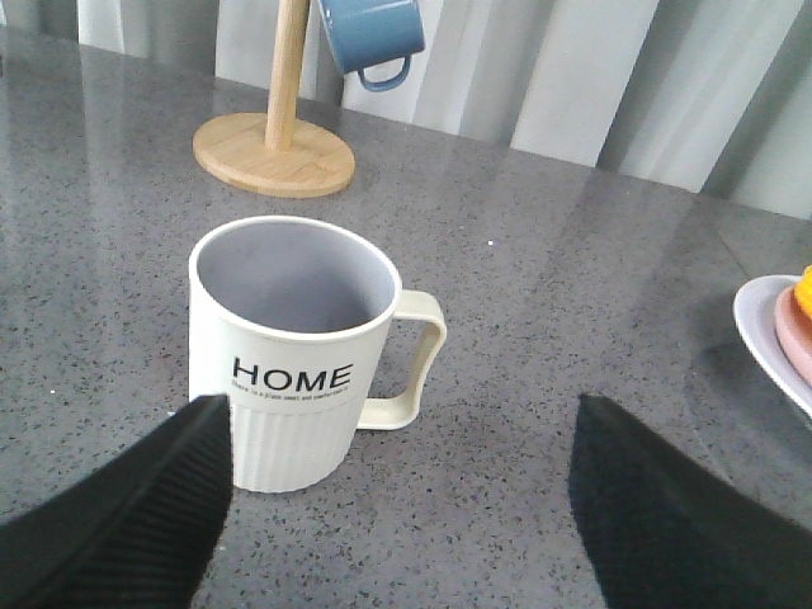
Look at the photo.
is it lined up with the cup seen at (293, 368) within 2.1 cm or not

Nope

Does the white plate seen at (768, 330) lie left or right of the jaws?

Right

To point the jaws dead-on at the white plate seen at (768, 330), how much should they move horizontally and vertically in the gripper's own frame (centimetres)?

Right: 24.1 cm / down: 10.0 cm

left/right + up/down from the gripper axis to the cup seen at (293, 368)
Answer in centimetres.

Left: 4.1 cm / down: 3.3 cm

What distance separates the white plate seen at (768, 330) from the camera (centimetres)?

41.6 cm

